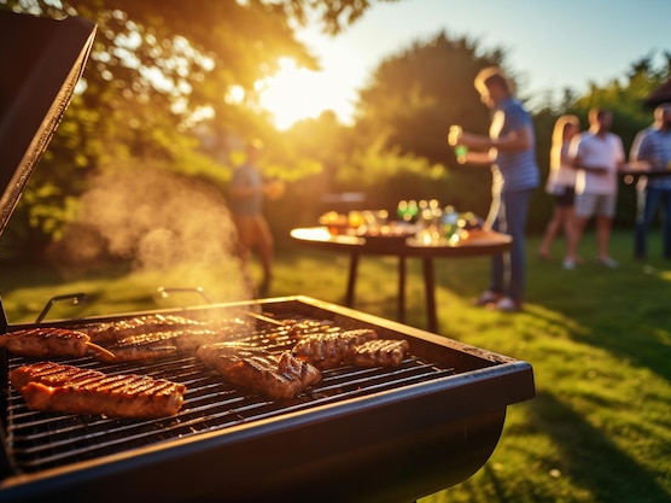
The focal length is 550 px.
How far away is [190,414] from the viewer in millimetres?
1723

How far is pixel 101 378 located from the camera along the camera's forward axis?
174 centimetres

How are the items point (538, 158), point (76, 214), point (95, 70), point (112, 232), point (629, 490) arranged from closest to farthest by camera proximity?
point (629, 490) < point (95, 70) < point (76, 214) < point (112, 232) < point (538, 158)

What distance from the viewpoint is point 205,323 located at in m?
2.56

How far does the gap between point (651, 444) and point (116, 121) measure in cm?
565

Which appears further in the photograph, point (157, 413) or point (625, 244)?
point (625, 244)

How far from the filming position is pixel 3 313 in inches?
85.1

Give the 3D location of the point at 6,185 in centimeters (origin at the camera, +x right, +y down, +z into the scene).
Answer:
(-73, -15, 126)

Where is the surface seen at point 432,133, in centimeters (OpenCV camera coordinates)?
(399, -486, 2267)

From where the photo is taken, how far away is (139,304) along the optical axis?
7.50m

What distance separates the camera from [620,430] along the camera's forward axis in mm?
3567

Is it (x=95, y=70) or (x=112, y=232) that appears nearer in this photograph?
(x=95, y=70)

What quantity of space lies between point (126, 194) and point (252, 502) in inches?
483

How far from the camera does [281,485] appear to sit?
1.41 m

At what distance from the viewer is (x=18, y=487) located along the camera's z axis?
1.09 meters

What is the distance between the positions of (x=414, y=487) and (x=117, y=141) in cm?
555

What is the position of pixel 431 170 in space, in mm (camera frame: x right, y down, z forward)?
(2824, -2377, 16228)

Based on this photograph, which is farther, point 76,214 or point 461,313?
point 76,214

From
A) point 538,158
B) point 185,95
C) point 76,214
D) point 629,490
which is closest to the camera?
point 629,490

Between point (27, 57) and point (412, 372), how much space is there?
1.58 meters

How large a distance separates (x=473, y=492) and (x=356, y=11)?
4.91m

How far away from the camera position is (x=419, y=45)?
3051cm

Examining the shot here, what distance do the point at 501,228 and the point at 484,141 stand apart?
3.92 feet
